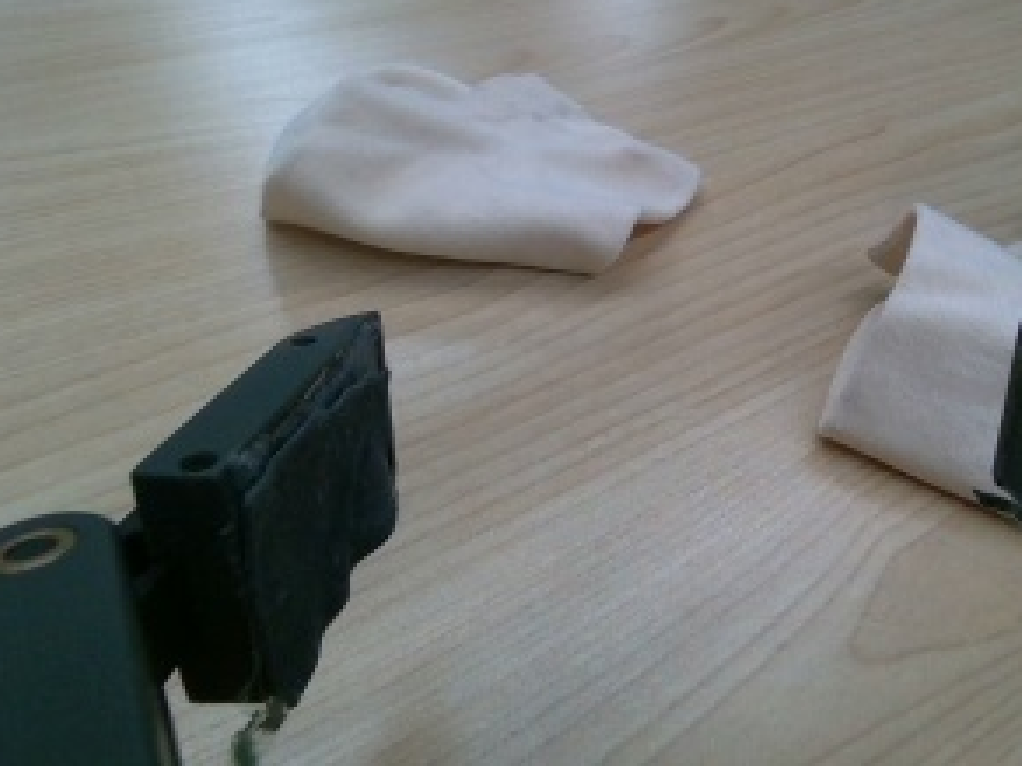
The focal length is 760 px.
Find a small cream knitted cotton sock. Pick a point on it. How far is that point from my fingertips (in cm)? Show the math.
Where the fingertips would meet: at (688, 389), depth: about 11.2 cm
Small cream knitted cotton sock: at (432, 166), depth: about 18.3 cm
Forward = object depth - fingertip depth = 18.3 - 11.2 = 7.1 cm
Right of the fingertips: about -5.5 cm
Down from the fingertips: about -5.0 cm
Distance = sqrt(forward^2 + right^2 + down^2) = sqrt(7.1^2 + (-5.5)^2 + (-5.0)^2) = 10.3 cm
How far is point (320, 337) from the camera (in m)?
0.09
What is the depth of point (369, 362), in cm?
8.9
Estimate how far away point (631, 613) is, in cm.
13.0
